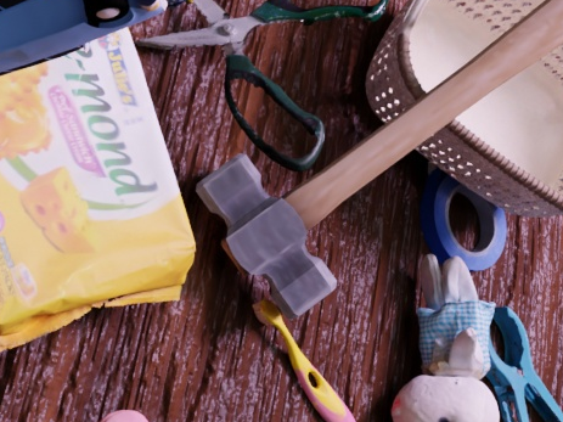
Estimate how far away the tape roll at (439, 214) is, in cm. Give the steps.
Edge pixels: (420, 199), (503, 251)
True size ≈ 8.6 cm
Apparent size = √((503 − 420)² + (251 − 199)²) = 98 px
Focal length ≈ 1120 px
Depth = focal length × true size / apparent size = 1120 × 8.6 / 98 = 98.3 cm
